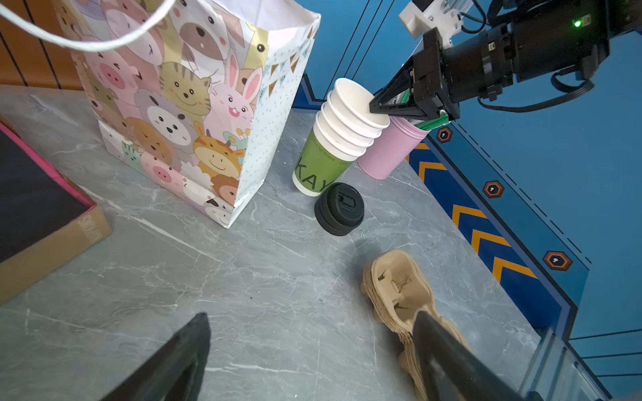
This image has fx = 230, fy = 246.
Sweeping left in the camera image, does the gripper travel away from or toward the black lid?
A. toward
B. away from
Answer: B. away from
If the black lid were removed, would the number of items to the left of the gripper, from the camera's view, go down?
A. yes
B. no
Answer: B. no
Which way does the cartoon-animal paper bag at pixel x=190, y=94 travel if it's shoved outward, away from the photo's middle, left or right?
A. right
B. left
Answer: B. left
